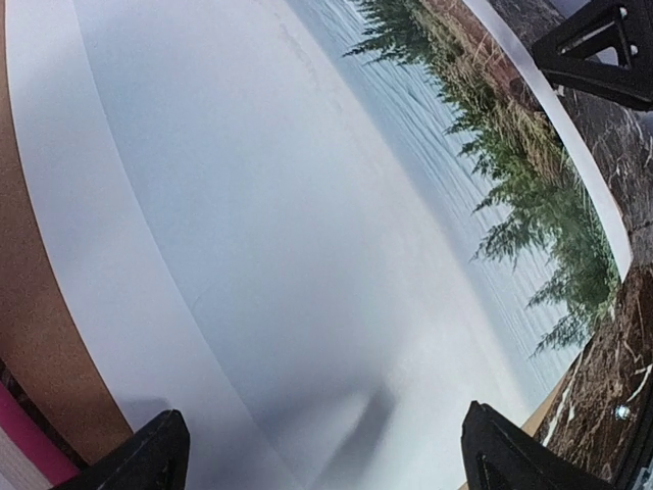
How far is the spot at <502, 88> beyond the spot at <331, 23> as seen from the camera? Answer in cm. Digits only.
2.7
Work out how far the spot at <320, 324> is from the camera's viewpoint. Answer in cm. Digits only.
11.6
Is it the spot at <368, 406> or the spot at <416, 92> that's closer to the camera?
spot at <368, 406>
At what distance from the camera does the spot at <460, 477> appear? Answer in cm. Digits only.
11.8
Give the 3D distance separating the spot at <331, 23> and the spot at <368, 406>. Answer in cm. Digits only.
16.7
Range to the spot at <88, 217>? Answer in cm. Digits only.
10.0
